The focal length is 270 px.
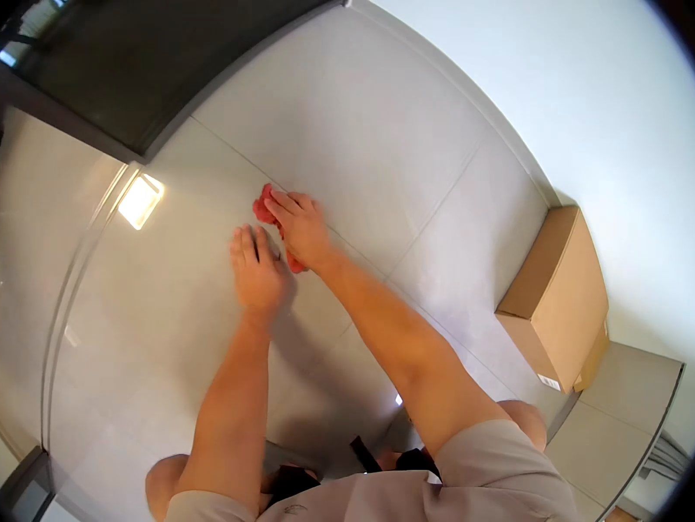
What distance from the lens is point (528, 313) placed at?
53.5 centimetres

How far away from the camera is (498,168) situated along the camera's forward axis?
61.3 cm

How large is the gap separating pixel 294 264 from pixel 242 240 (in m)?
0.110

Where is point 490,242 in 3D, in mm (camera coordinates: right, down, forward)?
(371, -47, 623)

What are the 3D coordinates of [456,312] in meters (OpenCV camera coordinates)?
(0.268, 0.124, 0.606)

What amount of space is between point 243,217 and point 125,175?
1.026 feet

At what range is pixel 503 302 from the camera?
2.041 feet

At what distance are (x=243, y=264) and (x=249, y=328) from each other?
0.120 metres

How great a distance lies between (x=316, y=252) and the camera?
448 mm

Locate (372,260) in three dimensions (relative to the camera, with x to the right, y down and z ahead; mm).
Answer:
(53, -1, 557)

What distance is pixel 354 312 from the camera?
1.259 feet

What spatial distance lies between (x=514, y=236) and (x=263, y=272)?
652 mm

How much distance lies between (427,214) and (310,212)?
10.66 inches

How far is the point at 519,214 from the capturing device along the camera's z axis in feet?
2.104

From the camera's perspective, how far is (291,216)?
0.451m

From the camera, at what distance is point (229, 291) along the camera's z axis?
47.2 centimetres

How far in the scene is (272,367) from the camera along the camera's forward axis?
511 mm
